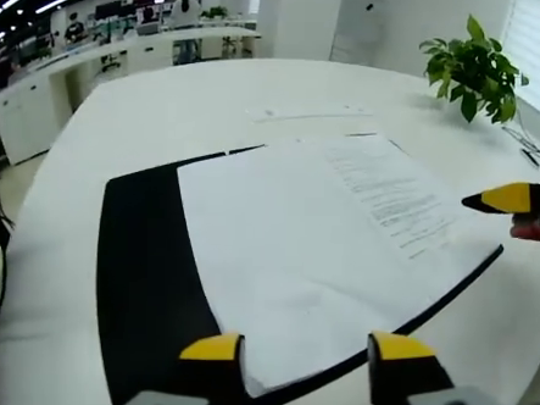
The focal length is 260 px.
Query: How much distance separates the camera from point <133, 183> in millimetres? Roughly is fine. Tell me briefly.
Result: That's 317 millimeters.
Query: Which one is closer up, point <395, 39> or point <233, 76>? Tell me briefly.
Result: Point <233, 76>, I think.
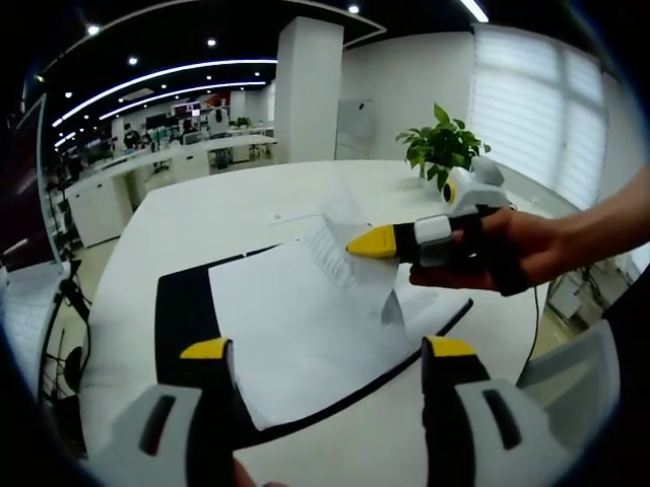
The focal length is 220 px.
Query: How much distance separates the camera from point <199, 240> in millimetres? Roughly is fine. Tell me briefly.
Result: That's 425 millimeters.
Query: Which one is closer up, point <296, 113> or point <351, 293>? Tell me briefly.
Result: Point <351, 293>, I think.
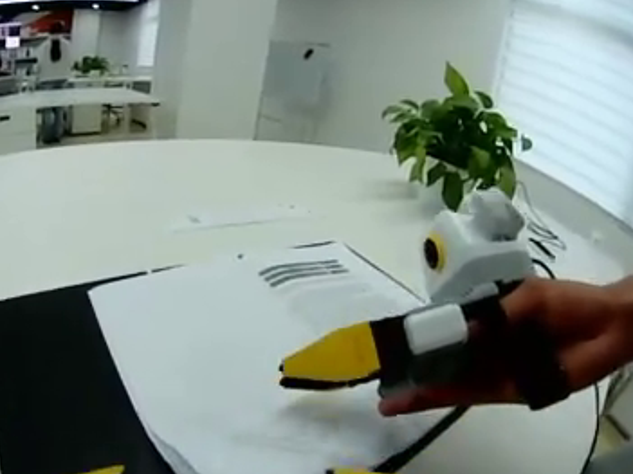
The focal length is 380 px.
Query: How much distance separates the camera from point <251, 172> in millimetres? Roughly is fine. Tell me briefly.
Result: That's 878 millimeters.
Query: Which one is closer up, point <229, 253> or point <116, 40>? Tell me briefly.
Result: Point <229, 253>, I think.
